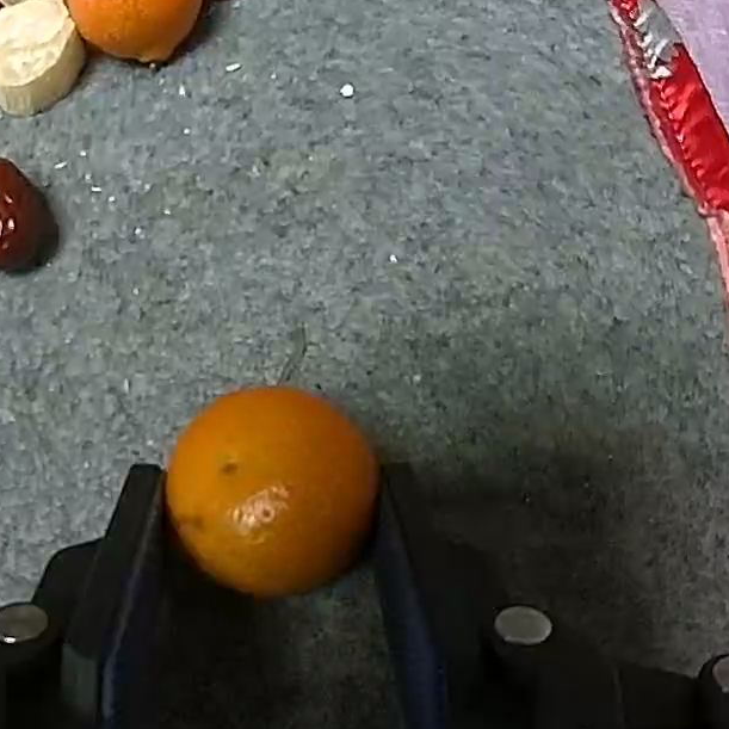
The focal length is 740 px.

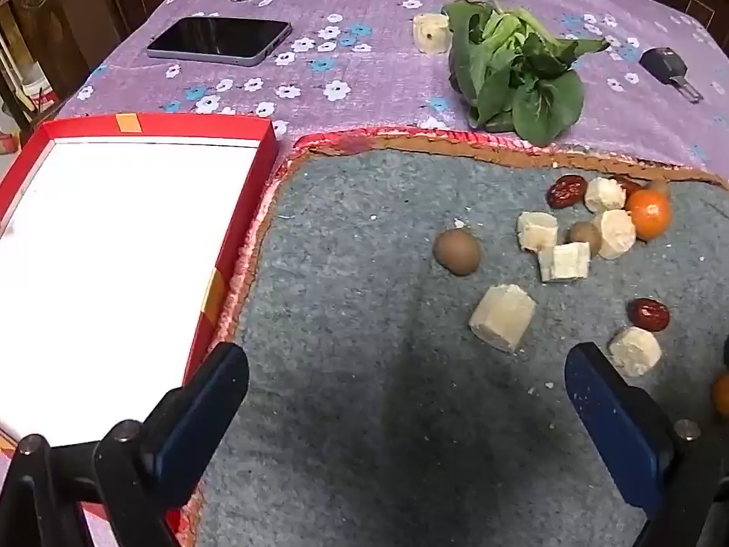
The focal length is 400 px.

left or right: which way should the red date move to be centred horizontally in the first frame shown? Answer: right
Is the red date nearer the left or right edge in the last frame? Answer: right
